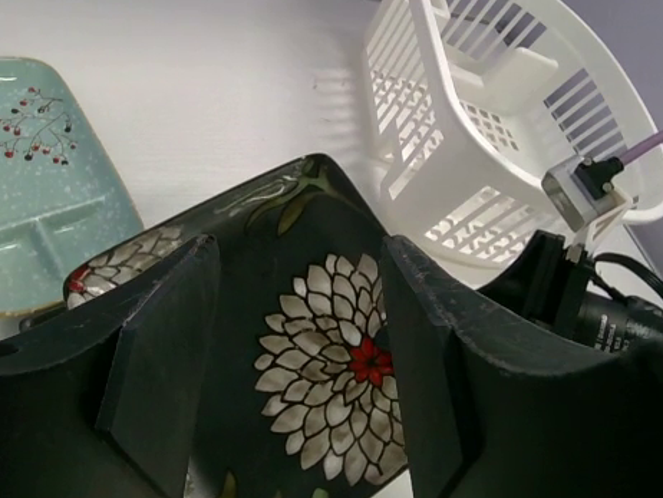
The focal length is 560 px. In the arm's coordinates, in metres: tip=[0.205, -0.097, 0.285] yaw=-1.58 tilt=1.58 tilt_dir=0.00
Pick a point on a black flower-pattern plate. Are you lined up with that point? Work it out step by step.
Black flower-pattern plate: pixel (297, 434)
Spot straight below the gripper: (113, 466)
Offset right in the picture ≈ 0.087 m
Offset up in the picture ≈ 0.010 m
Picture right, in the arm's axes = (cos(yaw), sin(yaw)) = (cos(-1.58), sin(-1.58)) = (-0.009, -1.000)
Picture up, in the arm's axes = (-sin(yaw), cos(yaw)) = (1.000, -0.009)
Move = offset right · picture right + offset up · picture up = 0.087 · (-0.009, -1.000) + 0.010 · (1.000, -0.009) = (0.009, -0.087) m
Goal = tip + move = (0.205, -0.097) + (0.009, -0.087) = (0.214, -0.184) m
Distance to move = √(0.009² + (-0.087)²) = 0.087 m
Lined up (within 0.02 m)? 0.087 ≥ 0.02, so no
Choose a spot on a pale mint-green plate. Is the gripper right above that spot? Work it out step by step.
Pale mint-green plate: pixel (15, 185)
Spot straight below the gripper: (113, 466)
Offset right in the picture ≈ -0.110 m
Offset up in the picture ≈ 0.169 m
Picture right, in the arm's axes = (cos(yaw), sin(yaw)) = (cos(-1.58), sin(-1.58)) = (-0.009, -1.000)
Picture up, in the arm's axes = (-sin(yaw), cos(yaw)) = (1.000, -0.009)
Move = offset right · picture right + offset up · picture up = -0.110 · (-0.009, -1.000) + 0.169 · (1.000, -0.009) = (0.170, 0.108) m
Goal = tip + move = (0.205, -0.097) + (0.170, 0.108) = (0.375, 0.011) m
Distance to move = √(0.170² + 0.108²) = 0.201 m
Lined up (within 0.02 m)? 0.201 ≥ 0.02, so no
